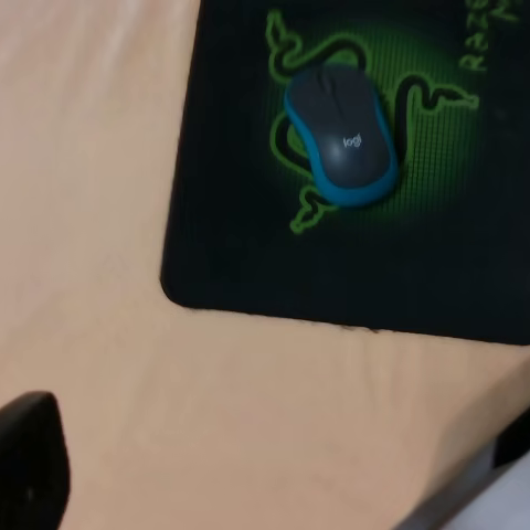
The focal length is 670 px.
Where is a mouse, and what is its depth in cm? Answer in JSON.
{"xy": [331, 104], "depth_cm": 40.6}
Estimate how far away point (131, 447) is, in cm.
40.2
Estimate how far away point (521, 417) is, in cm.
43.6
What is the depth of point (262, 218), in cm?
42.7
